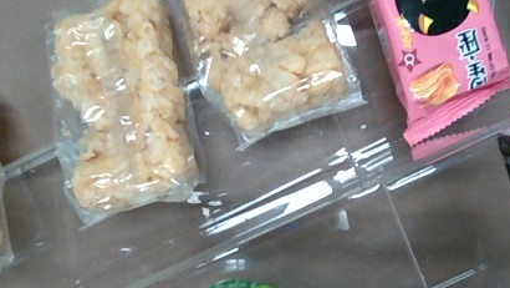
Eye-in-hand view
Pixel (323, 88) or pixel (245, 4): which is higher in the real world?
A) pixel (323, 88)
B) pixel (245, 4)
A
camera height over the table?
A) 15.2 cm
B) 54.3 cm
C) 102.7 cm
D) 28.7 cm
D
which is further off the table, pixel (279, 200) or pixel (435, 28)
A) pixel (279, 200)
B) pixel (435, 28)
B
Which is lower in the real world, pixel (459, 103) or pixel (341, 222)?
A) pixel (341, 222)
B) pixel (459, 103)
A
